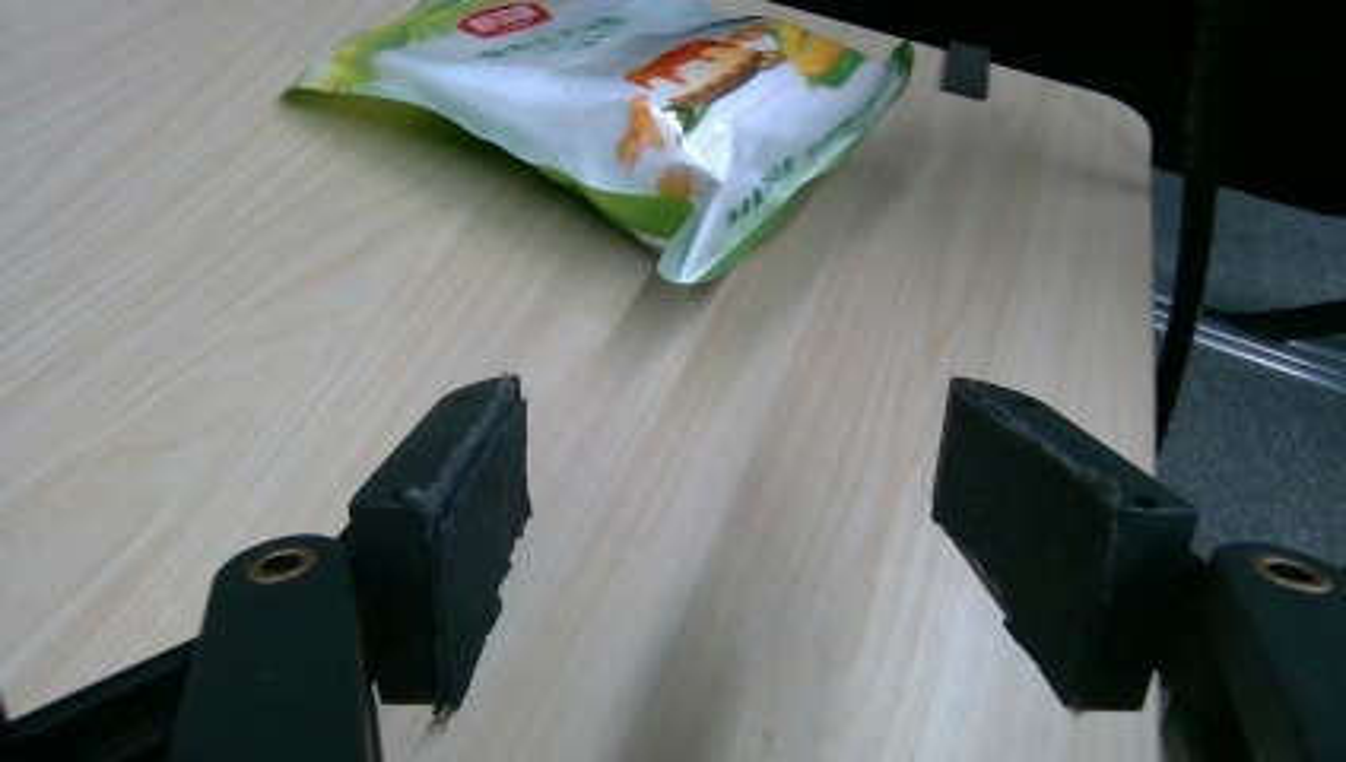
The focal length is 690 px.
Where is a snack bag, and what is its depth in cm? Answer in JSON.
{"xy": [684, 109], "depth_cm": 19.2}
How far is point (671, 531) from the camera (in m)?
0.17
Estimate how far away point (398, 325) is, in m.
0.20
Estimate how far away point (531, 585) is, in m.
0.16
